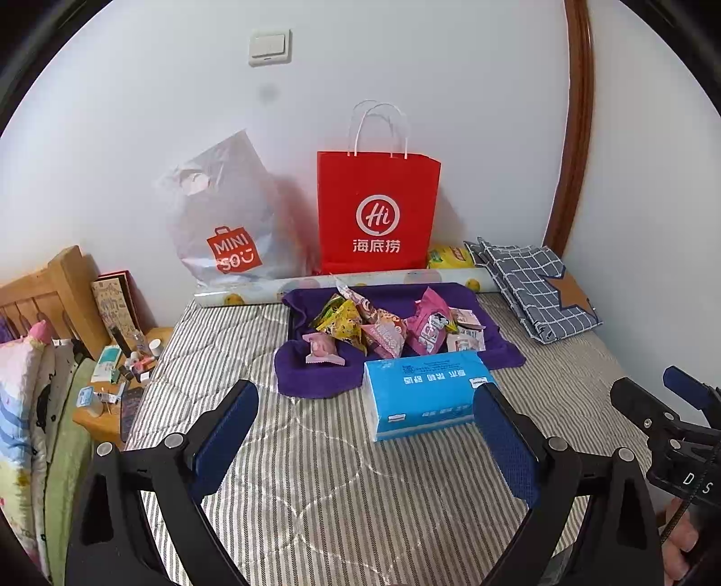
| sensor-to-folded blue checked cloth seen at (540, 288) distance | 0.554 m |
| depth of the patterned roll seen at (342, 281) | 0.514 m |
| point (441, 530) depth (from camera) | 0.205 m |
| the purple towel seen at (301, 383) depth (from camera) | 0.334 m |
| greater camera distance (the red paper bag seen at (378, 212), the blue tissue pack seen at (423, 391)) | the red paper bag |
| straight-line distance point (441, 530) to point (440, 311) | 0.305 m |
